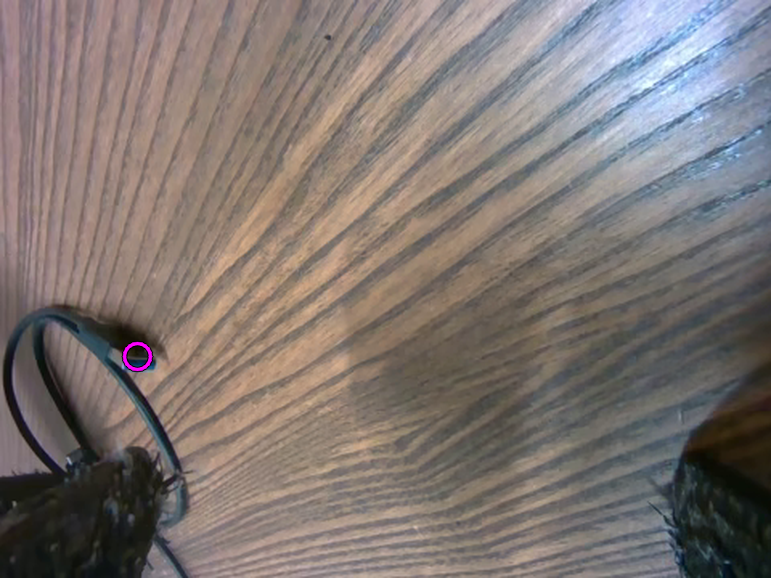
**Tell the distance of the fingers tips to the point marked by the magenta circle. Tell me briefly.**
Looks like 16.3 centimetres.

